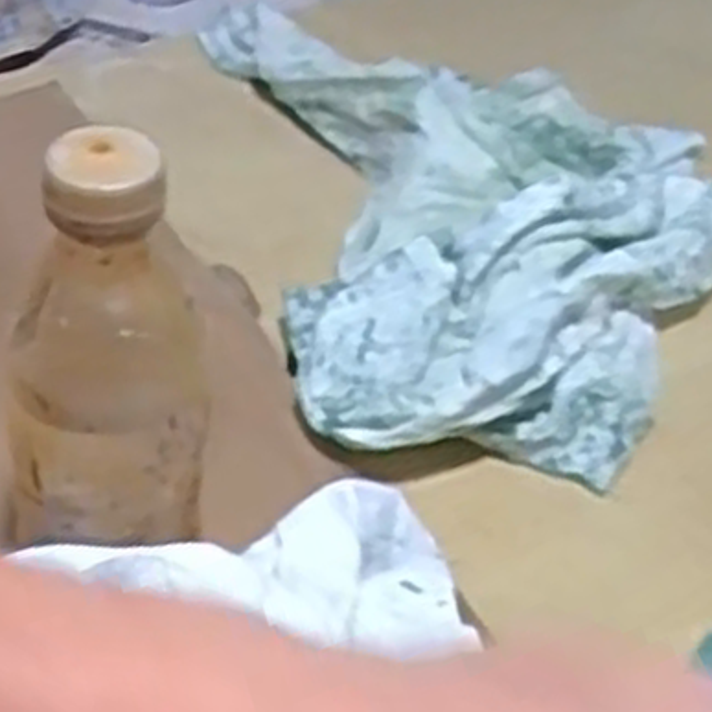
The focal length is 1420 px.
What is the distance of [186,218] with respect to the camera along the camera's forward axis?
78.1 cm

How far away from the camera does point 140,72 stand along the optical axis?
0.908 metres

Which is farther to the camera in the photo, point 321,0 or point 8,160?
point 321,0

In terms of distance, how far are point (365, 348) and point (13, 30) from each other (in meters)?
0.443

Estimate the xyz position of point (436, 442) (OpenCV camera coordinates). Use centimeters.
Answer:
(3.5, 3.7, 64.3)

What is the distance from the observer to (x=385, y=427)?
625 mm

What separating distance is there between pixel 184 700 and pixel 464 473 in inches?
16.06

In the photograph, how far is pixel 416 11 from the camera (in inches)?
40.53

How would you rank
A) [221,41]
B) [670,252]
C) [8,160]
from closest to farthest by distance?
[670,252] → [8,160] → [221,41]

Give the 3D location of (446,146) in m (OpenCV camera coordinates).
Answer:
(0.048, -0.112, 0.754)

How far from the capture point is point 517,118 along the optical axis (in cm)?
85.3

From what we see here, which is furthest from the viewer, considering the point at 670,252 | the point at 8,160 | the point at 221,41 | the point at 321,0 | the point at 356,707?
the point at 321,0

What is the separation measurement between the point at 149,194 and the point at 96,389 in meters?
0.073

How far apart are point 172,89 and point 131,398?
46.3cm

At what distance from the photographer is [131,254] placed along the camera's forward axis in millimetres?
460

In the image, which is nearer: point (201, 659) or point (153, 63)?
point (201, 659)

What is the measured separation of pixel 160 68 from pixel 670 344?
0.384 meters

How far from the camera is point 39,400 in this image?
0.474 m

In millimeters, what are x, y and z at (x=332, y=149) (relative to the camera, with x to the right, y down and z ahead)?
(-14, -123, 841)

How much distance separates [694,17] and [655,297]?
0.375m

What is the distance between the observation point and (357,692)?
26.2 cm

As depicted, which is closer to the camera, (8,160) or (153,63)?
(8,160)

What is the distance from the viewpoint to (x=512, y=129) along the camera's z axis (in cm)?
82.8
